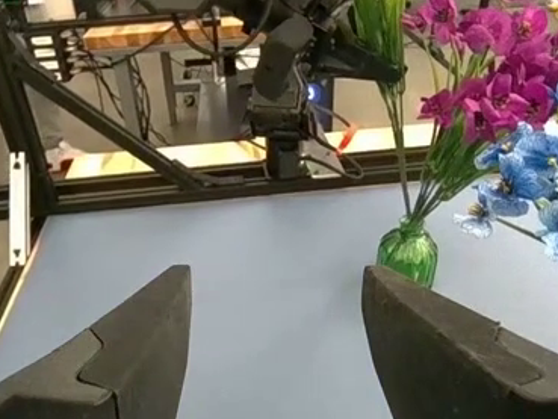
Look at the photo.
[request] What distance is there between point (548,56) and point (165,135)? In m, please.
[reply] 2.400
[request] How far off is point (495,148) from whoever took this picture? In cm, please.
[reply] 26.1
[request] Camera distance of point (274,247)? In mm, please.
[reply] 628
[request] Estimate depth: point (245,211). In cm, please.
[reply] 69.5
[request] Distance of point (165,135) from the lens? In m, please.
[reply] 2.589
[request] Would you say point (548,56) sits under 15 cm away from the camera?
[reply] No.
